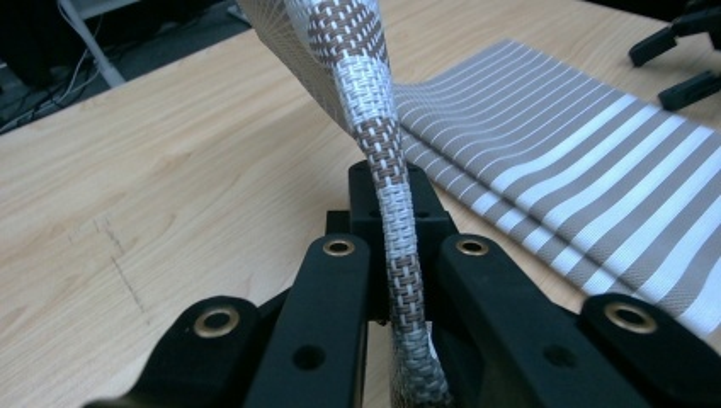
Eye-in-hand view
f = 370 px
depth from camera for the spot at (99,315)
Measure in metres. 0.252
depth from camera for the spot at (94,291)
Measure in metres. 0.263
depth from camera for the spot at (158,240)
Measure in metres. 0.289
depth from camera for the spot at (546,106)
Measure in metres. 0.371
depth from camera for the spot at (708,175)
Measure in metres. 0.299
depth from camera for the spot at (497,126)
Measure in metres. 0.347
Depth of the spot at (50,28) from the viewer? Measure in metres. 1.563
